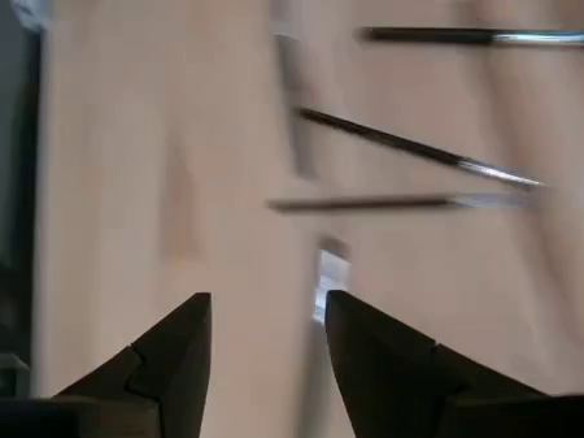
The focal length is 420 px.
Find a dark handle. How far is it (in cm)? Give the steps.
Location: (467, 37)
Edge pixels: (358, 33), (494, 37)
Span in pixels = √((494 − 358)² + (37 − 33)²) = 136 px
Actual span ≈ 7.9 cm
Depth = focal length × actual span ÷ span in pixels = 420 × 7.9 ÷ 136 = 24.4 cm
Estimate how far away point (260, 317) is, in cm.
25.2
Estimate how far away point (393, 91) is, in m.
0.259
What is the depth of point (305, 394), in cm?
23.3
